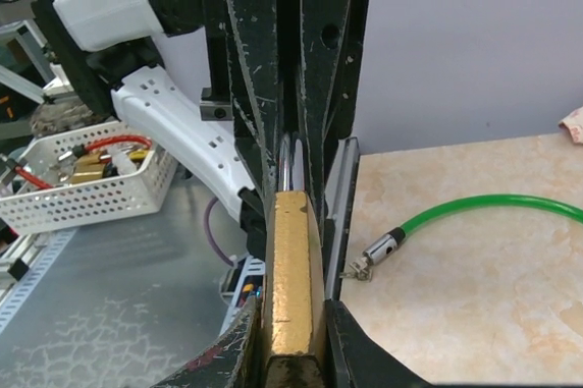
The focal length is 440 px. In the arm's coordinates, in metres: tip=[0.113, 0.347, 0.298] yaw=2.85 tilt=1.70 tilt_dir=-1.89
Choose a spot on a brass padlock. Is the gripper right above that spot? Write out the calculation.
Brass padlock: pixel (290, 255)
Spot straight below the gripper: (303, 308)
Gap right in the picture ≈ 0.007 m (as if seen from straight overhead; perspective puts the point's pixel left of the landing spot)
Gap up in the picture ≈ -0.020 m (as if seen from straight overhead; perspective puts the point's pixel above the landing spot)
Picture right, in the arm's axes = (cos(yaw), sin(yaw)) = (cos(2.85), sin(2.85)) = (-0.958, 0.287)
Picture up, in the arm's axes = (-sin(yaw), cos(yaw)) = (-0.287, -0.958)
Move = gap right × picture right + gap up × picture up = 0.007 × (-0.958, 0.287) + (-0.020) × (-0.287, -0.958) = (-0.001, 0.021) m
Goal = tip + move = (0.113, 0.347) + (-0.001, 0.021) = (0.112, 0.368) m
Distance to move = √((-0.001)² + 0.021²) = 0.021 m
Lined up (within 0.02 m)? 0.021 ≥ 0.02, so no
